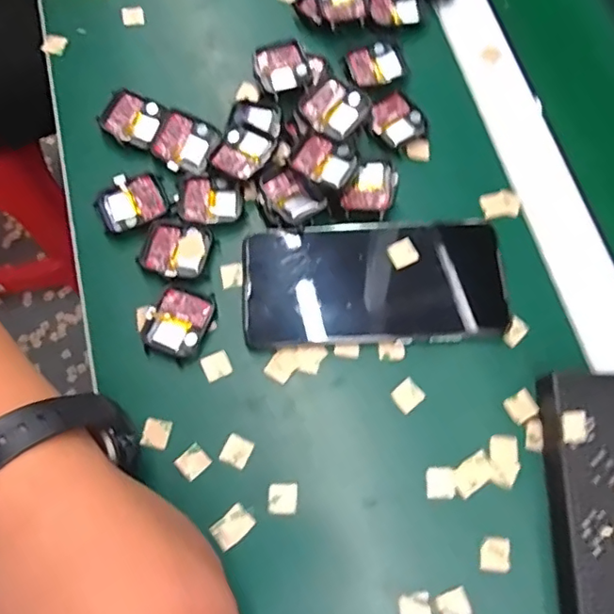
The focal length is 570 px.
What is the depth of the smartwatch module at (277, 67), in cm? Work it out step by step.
Endpoints: (254, 75), (306, 59)
True span ~ 3.9 cm
Span in the image = sqrt((306 - 254)**2 + (75 - 59)**2) = 54 px
Distance = focal length * true span / span in the image = 570 * 3.9 / 54 = 41.2 cm
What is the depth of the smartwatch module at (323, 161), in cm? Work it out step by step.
Endpoints: (294, 150), (355, 171)
True span ~ 4.2 cm
Span in the image = sqrt((355 - 294)**2 + (171 - 150)**2) = 65 px
Distance = focal length * true span / span in the image = 570 * 4.2 / 65 = 36.8 cm
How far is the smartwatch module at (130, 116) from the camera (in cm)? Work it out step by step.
Endpoints: (104, 109), (157, 132)
True span ~ 4.0 cm
Span in the image = sqrt((157 - 104)**2 + (132 - 109)**2) = 58 px
Distance = focal length * true span / span in the image = 570 * 4.0 / 58 = 39.3 cm
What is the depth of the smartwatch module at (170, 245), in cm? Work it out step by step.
Endpoints: (145, 239), (207, 261)
True span ~ 4.2 cm
Span in the image = sqrt((207 - 145)**2 + (261 - 239)**2) = 66 px
Distance = focal length * true span / span in the image = 570 * 4.2 / 66 = 36.3 cm
